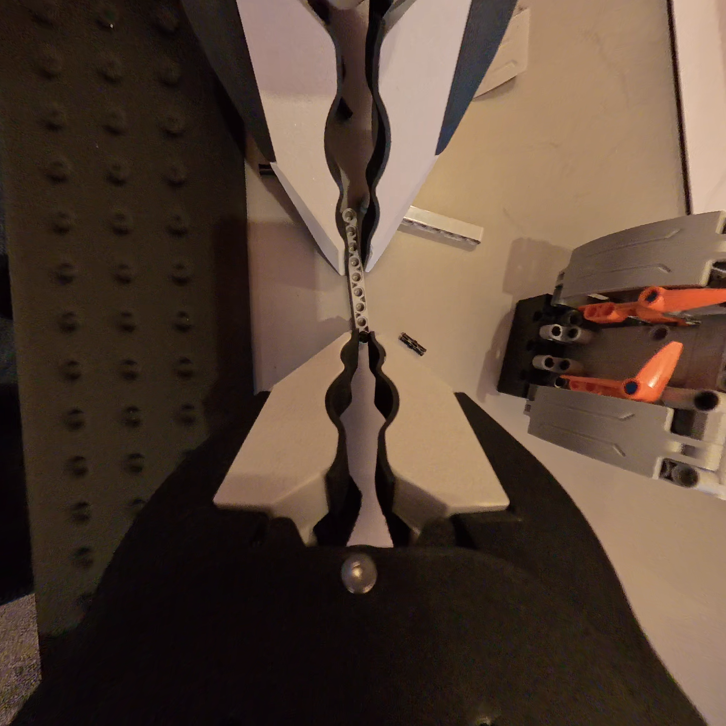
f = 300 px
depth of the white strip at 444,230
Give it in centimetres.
about 16.9 centimetres
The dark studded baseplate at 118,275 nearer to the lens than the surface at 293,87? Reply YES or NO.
NO
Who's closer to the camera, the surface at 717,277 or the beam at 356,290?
the surface at 717,277
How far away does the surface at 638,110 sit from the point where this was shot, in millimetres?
about 189 millimetres
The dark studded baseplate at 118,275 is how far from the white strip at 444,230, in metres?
about 0.162 metres
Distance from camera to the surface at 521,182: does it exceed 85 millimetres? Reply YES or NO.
YES
